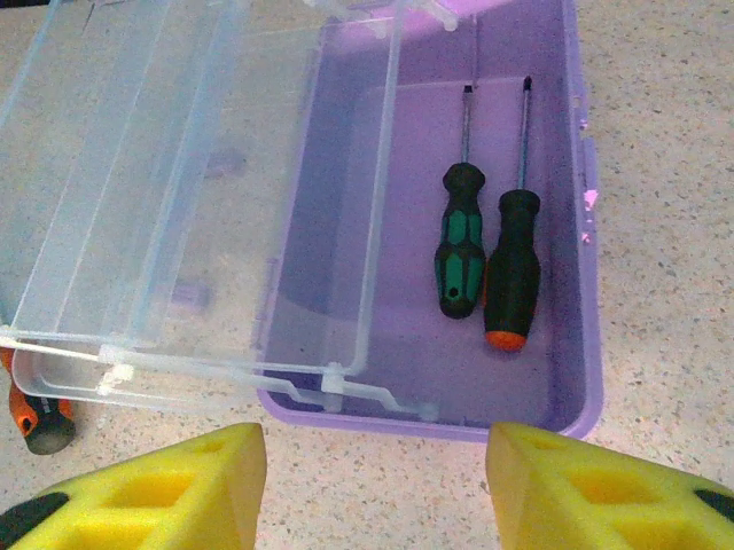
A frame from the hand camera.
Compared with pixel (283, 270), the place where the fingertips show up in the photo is lower.
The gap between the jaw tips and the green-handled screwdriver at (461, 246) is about 18.4 cm.
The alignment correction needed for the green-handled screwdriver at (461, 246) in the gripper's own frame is 5.2 cm to the right and 2.6 cm down.
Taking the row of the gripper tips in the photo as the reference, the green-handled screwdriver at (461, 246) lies above it.
